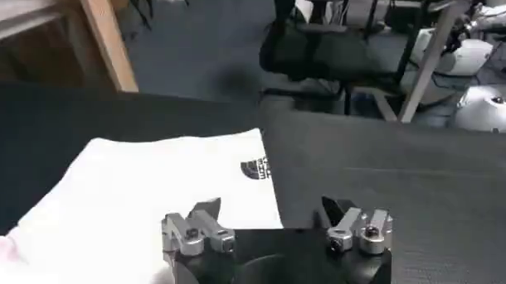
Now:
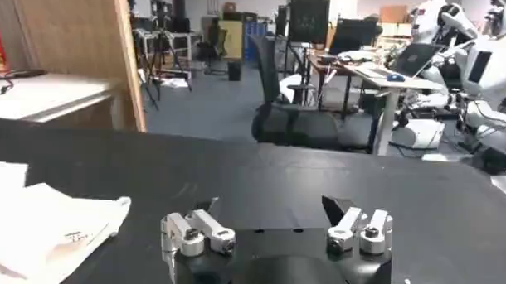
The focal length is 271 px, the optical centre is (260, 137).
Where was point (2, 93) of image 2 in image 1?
out of view
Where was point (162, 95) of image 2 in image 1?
[154, 12]
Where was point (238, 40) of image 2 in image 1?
out of view
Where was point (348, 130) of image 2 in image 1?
[374, 55]
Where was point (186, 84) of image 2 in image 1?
out of view
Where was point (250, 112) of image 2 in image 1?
[259, 31]
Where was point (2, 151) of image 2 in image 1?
out of view
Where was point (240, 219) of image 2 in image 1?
out of view
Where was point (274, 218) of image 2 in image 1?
out of view
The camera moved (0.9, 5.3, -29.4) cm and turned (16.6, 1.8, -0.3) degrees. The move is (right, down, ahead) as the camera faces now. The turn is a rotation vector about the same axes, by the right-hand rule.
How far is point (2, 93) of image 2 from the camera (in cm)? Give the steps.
Match in image 1: out of view, so can't triangulate
Estimated depth ≈ 92.6 cm
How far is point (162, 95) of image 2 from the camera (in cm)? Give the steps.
Match in image 1: (154, 12)
Lens distortion: small
With the camera's turn undone = (154, 12) rotated by (-16.6, -1.8, 0.3) degrees = (154, 97)
Disparity in x = 154 - 162 = -8 px, too small to triangulate
Estimated depth ≈ 415.1 cm
